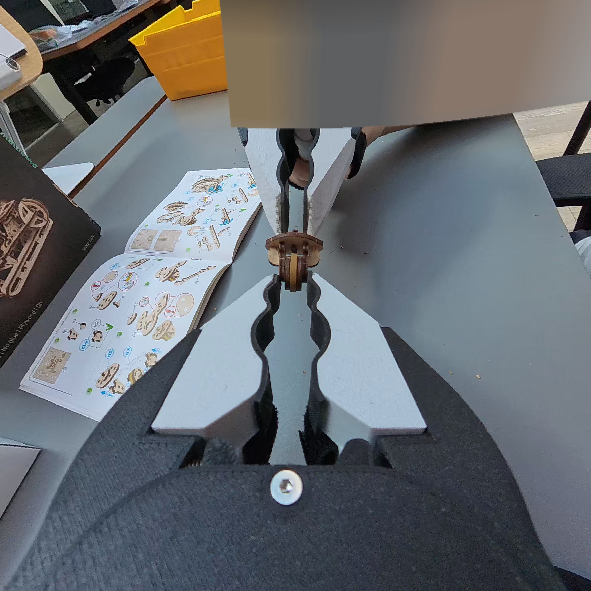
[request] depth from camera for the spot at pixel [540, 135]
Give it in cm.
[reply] 134.5
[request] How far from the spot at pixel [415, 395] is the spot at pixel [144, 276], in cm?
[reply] 25.5
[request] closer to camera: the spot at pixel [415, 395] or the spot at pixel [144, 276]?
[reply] spot at pixel [415, 395]
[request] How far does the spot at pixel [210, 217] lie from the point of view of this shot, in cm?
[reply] 29.4
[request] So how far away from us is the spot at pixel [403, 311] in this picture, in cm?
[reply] 18.9
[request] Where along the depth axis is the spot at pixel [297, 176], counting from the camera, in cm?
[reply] 23.0
